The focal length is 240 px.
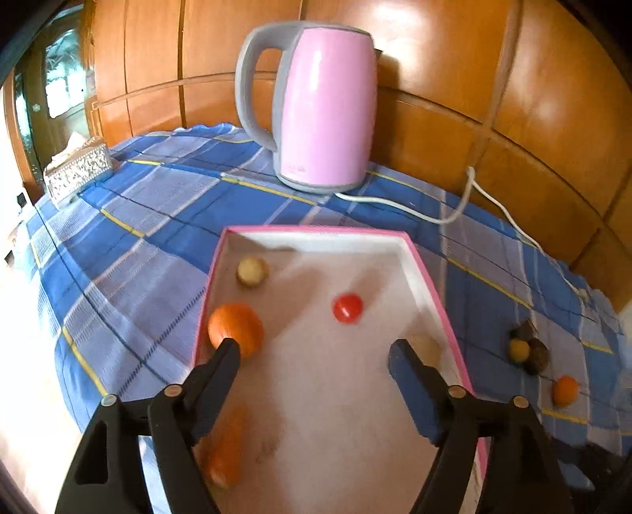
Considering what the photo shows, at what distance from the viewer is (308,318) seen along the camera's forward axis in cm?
19.7

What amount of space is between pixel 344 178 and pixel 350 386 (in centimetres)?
26.4

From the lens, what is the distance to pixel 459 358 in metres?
0.15

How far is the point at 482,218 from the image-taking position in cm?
35.9

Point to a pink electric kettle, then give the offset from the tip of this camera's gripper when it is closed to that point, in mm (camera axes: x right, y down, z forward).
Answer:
(316, 111), offset (3, -231, 113)

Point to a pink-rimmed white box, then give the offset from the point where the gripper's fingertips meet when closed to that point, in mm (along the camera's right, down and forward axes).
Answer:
[431, 293], offset (103, -19, 64)

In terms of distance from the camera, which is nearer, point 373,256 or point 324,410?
point 324,410

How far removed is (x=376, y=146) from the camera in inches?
16.69

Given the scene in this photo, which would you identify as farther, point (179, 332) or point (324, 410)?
point (179, 332)

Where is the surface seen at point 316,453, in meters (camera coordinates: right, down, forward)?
(0.002, 0.117, 0.128)

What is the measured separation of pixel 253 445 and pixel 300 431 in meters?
0.03

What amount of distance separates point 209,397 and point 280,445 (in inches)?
3.49

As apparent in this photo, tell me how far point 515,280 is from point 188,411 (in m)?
0.41

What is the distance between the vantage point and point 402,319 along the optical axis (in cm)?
20.4

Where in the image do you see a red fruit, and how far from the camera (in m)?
[348,308], 0.185 m

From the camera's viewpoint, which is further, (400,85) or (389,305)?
(400,85)

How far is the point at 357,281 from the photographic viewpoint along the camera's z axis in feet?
0.75

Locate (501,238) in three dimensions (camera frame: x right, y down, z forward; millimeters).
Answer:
(332, -65, 333)

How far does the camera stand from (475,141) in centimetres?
32.7

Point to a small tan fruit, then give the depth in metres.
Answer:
[251, 272], 0.198 metres

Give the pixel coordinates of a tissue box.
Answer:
[77, 172]

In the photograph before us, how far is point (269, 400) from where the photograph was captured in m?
0.15
